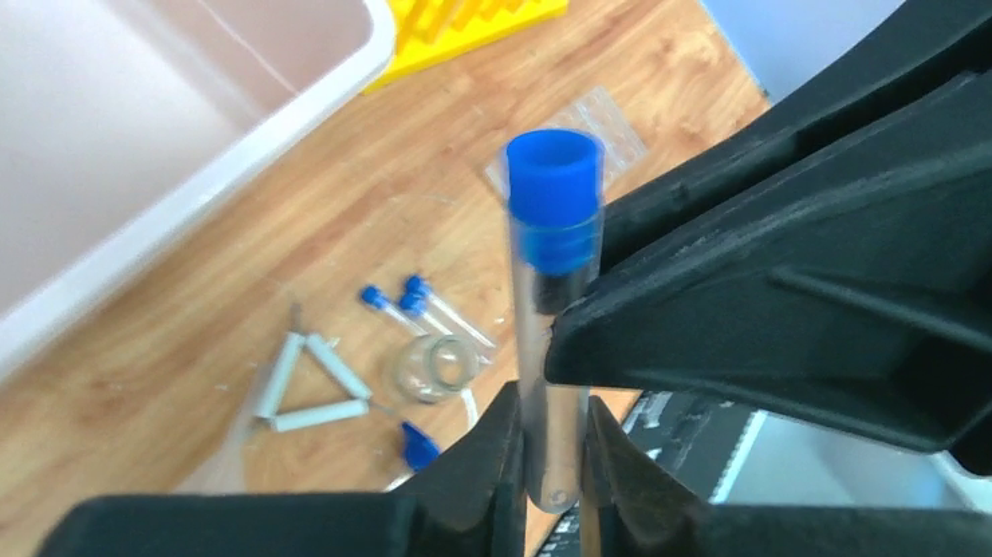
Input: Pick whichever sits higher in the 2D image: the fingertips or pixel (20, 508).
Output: the fingertips
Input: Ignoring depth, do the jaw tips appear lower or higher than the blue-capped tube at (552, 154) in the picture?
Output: lower
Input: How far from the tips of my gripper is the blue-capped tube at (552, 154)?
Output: approx 0.088 m
